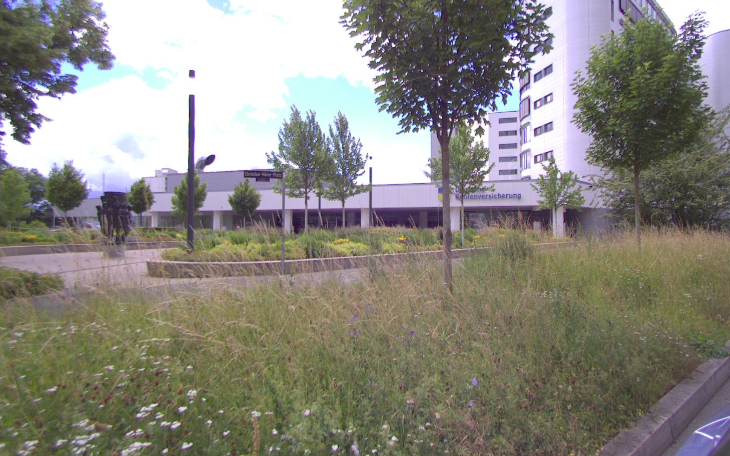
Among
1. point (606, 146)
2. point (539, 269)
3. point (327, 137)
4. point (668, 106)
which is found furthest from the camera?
point (327, 137)

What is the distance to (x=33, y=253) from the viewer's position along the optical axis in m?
23.9

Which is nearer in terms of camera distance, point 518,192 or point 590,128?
point 590,128

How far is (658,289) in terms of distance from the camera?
21.5 ft

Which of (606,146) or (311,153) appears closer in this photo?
(606,146)

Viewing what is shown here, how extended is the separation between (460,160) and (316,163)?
23.2 ft

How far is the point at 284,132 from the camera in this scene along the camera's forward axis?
2050 cm

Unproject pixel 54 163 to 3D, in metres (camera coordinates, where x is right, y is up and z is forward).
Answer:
(-22.54, 4.53, 30.90)

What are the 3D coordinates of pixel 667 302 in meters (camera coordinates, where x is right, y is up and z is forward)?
(4.45, -1.05, 6.19)

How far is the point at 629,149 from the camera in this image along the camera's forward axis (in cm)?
1176

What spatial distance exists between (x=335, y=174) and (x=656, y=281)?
17.4 metres

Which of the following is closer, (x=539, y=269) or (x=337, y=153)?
(x=539, y=269)

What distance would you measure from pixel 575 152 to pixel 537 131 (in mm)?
7776

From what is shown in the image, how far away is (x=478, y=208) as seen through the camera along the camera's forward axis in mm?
48982

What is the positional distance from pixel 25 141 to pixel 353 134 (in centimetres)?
1451

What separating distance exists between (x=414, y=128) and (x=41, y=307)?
553 cm

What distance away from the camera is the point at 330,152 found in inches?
903

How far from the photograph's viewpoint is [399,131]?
6267 millimetres

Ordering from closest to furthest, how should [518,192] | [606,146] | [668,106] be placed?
[668,106]
[606,146]
[518,192]

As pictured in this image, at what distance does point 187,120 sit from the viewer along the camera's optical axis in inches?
533

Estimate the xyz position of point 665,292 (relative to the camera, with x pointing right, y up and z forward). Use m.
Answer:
(4.64, -0.96, 6.50)

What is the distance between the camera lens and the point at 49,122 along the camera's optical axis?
11807 millimetres

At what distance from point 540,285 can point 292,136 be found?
1524cm
